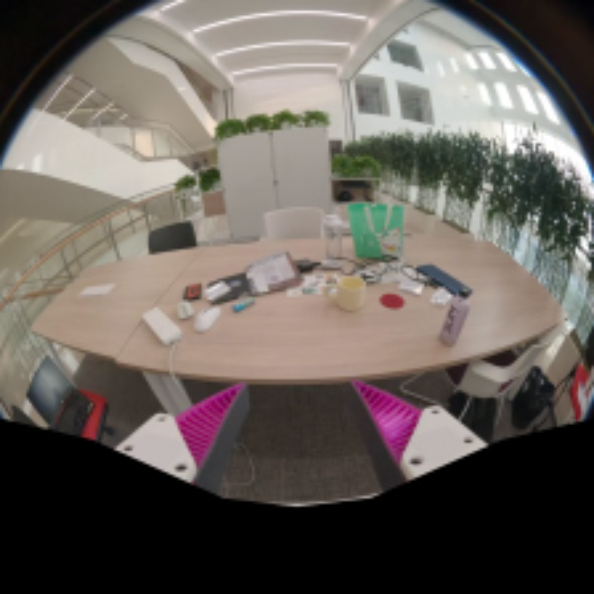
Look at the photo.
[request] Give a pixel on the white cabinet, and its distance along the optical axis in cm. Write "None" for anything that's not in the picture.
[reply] (274,181), 304 cm
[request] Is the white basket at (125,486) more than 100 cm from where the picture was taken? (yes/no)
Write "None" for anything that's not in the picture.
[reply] None
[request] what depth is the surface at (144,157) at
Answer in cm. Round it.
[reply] about 350 cm
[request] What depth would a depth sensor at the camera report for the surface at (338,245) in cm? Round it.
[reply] about 105 cm
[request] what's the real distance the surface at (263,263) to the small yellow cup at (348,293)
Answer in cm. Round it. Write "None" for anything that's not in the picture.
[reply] about 47 cm
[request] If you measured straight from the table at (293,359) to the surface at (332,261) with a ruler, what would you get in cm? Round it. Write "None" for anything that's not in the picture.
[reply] about 58 cm
